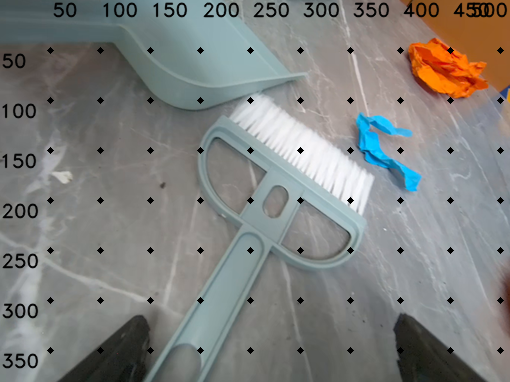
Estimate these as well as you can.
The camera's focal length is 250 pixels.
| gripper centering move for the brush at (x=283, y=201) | Right 0.9 cm, up 1.2 cm |
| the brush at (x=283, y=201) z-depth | 15.1 cm |
